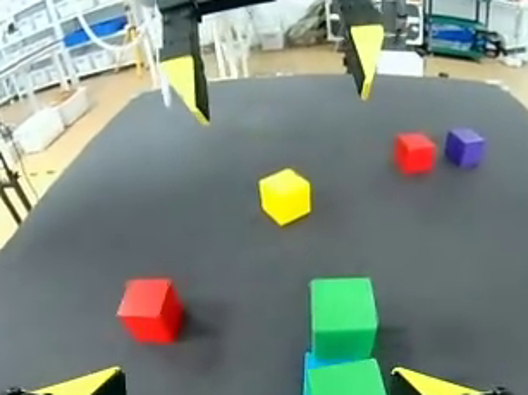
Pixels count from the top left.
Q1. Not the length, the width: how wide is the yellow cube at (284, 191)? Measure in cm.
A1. 4.5

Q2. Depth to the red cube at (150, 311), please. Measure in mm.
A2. 211

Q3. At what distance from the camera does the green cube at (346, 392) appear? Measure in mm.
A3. 135

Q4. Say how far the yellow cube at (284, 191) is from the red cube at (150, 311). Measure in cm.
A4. 14.1

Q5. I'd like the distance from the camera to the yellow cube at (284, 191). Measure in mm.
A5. 286

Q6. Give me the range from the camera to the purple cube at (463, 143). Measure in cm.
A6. 32.3

